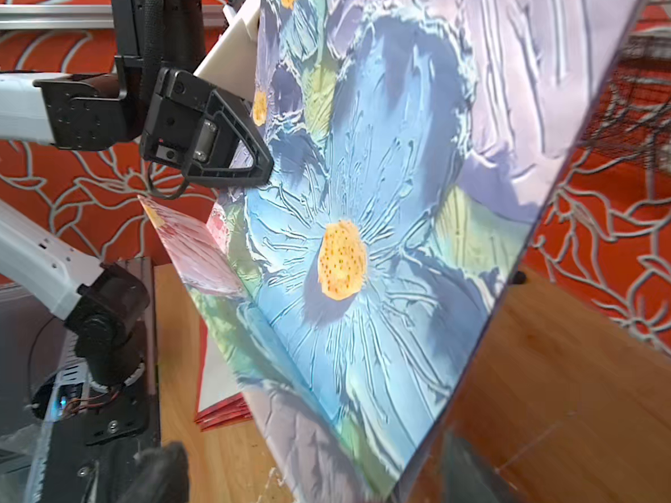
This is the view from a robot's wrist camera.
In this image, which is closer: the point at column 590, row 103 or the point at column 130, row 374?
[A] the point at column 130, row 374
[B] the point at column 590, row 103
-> B
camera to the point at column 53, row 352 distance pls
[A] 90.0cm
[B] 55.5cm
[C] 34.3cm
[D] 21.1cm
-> B
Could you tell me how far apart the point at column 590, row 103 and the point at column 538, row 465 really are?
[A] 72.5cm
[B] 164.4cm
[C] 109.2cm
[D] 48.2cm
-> D
